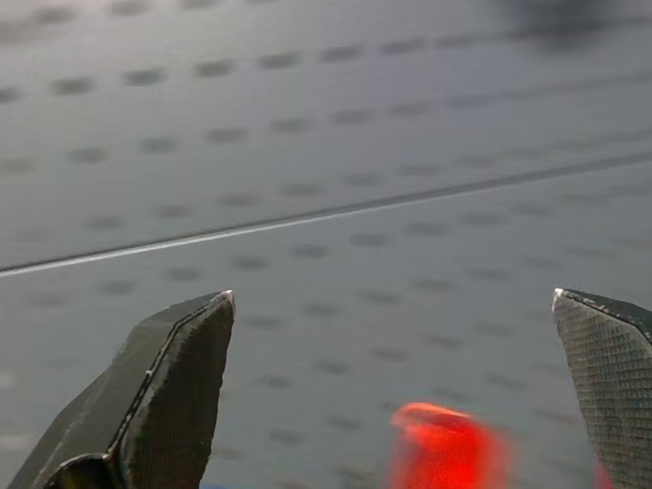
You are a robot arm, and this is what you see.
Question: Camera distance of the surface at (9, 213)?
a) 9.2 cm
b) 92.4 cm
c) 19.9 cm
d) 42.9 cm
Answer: c

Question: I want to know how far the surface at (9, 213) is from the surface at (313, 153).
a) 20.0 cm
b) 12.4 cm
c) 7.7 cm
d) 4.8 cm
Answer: b

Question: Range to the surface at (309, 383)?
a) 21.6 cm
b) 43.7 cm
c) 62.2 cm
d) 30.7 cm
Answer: a

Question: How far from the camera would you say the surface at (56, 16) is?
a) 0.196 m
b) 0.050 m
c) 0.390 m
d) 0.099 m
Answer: a

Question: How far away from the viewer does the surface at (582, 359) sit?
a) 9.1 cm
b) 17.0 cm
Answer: a

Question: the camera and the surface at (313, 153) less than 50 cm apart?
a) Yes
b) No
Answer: a

